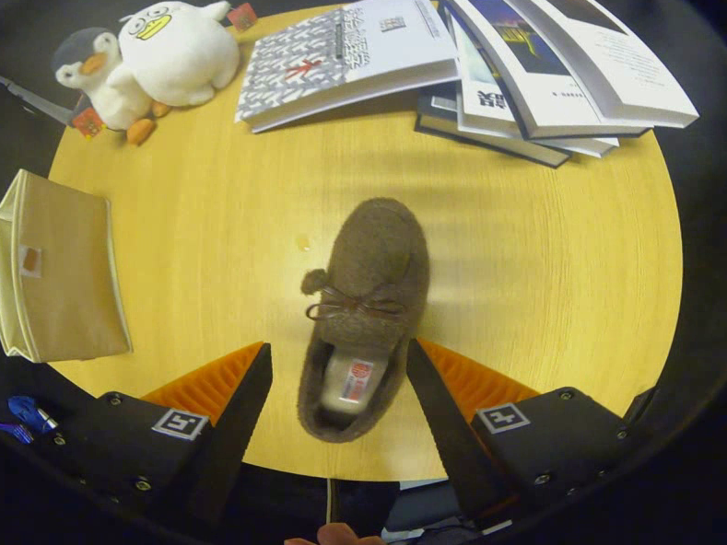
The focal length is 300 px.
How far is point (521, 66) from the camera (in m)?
0.178
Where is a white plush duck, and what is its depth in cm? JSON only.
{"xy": [179, 49], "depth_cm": 27.0}
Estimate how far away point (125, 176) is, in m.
0.386
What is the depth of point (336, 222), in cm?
30.2
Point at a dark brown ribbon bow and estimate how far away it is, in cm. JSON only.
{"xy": [339, 305], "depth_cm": 21.7}
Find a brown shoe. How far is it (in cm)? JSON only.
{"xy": [371, 284], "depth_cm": 21.4}
